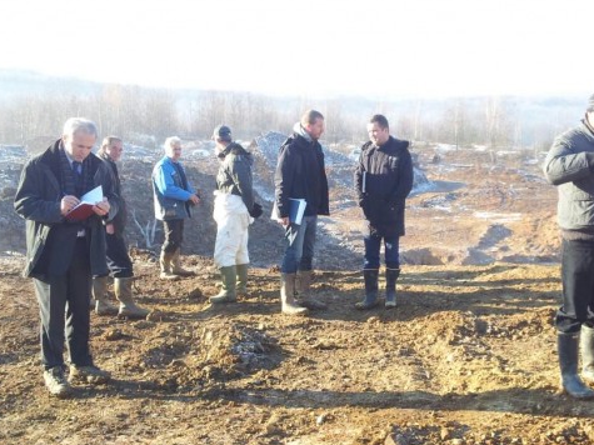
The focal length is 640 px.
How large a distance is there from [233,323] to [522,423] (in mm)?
3040

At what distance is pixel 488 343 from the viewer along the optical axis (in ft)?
18.5

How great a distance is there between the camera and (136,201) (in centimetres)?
1815

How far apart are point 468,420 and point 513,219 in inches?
726

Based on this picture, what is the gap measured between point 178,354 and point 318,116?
107 inches

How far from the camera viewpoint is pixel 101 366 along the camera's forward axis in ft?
17.6

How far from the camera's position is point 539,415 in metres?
3.92

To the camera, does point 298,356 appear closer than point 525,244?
Yes

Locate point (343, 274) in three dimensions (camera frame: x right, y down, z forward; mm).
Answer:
(675, 754, 9248)

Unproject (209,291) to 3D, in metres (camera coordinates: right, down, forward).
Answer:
(-1.09, 0.88, 8.17)

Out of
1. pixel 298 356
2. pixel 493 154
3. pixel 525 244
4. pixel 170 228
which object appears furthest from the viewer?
pixel 493 154

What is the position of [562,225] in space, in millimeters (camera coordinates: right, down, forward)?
(1757, 18, 4115)

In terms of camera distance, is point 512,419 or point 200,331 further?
point 200,331

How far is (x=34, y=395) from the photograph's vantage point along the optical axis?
15.9 ft

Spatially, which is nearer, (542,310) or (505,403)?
(505,403)

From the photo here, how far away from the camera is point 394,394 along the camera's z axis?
4559 mm

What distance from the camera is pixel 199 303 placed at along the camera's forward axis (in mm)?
7613

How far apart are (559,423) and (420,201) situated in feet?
72.7

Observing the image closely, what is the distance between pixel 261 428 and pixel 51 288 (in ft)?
6.05

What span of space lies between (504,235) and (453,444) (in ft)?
51.6

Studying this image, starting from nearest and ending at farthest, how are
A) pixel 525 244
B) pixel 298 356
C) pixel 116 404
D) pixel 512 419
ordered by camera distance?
pixel 512 419, pixel 116 404, pixel 298 356, pixel 525 244

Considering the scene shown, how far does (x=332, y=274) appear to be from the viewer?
921 cm

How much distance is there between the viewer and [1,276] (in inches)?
364
